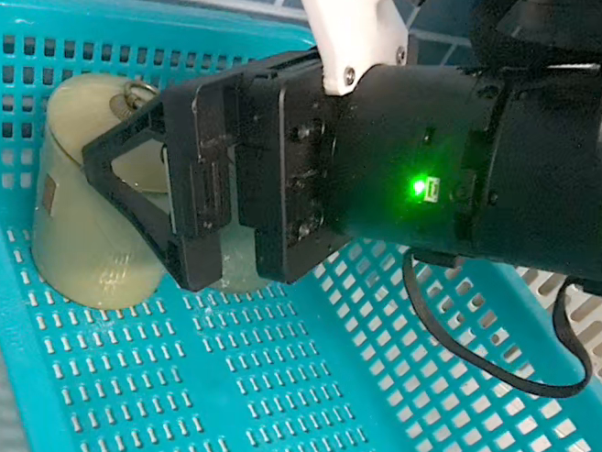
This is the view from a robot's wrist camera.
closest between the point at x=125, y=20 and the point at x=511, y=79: the point at x=511, y=79
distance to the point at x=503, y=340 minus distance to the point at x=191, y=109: 0.138m
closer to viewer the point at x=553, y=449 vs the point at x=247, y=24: the point at x=553, y=449
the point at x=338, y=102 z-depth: 0.210m
